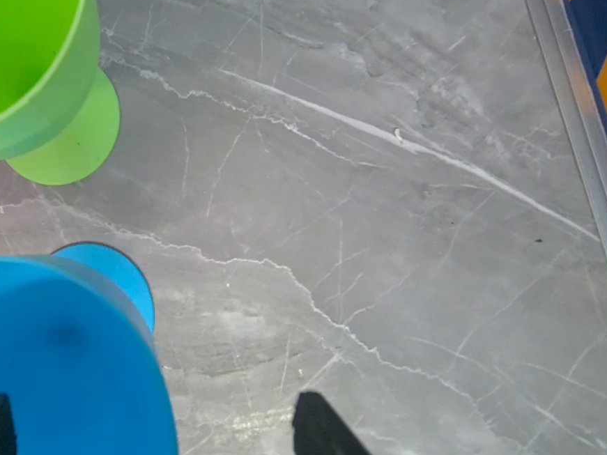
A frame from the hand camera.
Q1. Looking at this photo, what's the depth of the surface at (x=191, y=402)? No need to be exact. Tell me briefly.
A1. The surface at (x=191, y=402) lies at roughly 26 cm from the camera.

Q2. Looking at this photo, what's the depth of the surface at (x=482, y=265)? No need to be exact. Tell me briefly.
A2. The surface at (x=482, y=265) lies at roughly 31 cm from the camera.

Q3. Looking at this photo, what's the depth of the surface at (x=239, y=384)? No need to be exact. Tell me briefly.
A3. The surface at (x=239, y=384) lies at roughly 27 cm from the camera.

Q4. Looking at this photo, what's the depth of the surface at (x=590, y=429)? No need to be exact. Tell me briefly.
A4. The surface at (x=590, y=429) lies at roughly 33 cm from the camera.

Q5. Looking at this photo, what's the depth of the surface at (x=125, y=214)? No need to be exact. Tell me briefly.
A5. The surface at (x=125, y=214) lies at roughly 25 cm from the camera.

